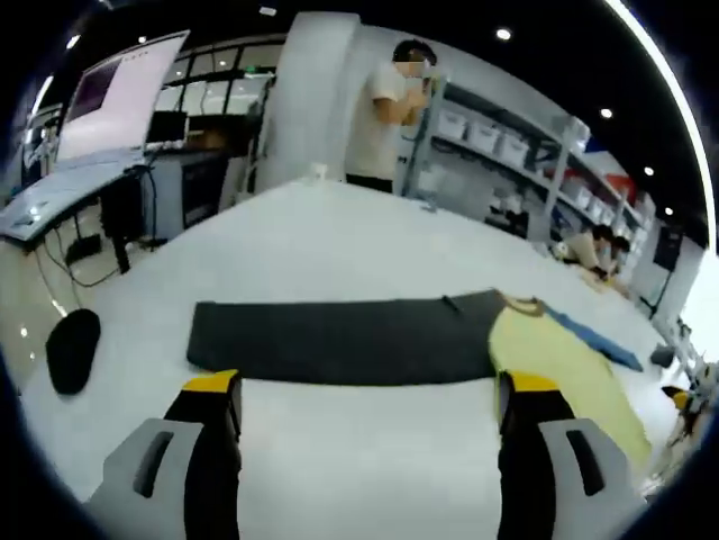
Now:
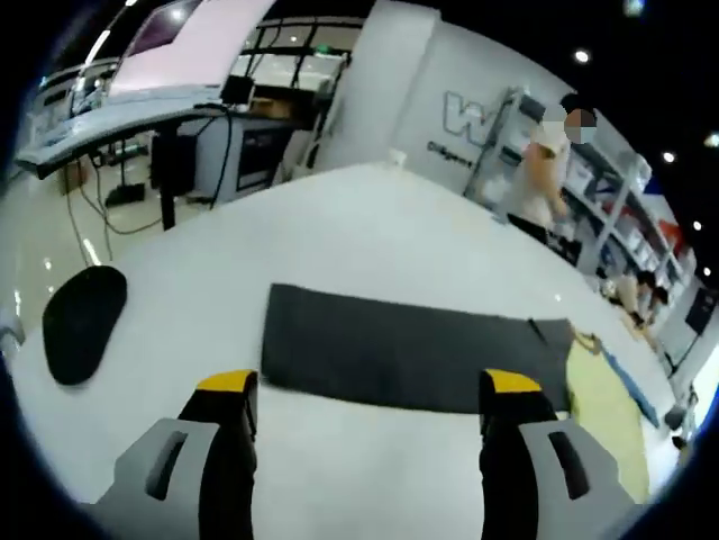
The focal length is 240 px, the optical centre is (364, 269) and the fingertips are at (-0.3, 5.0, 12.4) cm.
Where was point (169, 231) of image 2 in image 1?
[125, 274]
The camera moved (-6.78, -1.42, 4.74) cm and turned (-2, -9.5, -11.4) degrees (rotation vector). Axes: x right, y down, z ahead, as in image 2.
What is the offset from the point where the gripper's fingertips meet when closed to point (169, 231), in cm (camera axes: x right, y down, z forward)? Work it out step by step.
Same point in image 1: (125, 274)
Lens distortion: too large to triangulate
Estimated depth ~ 19.4 cm
Right of the camera ~ -21.4 cm
Down from the camera ~ -4.2 cm
Offset = (right, down, depth) - fingertips = (-21.4, -4.2, 19.4) - (-0.3, 5.0, 12.4) = (-21.1, -9.2, 7.0) cm
Would closing now pinch that exact spot? no
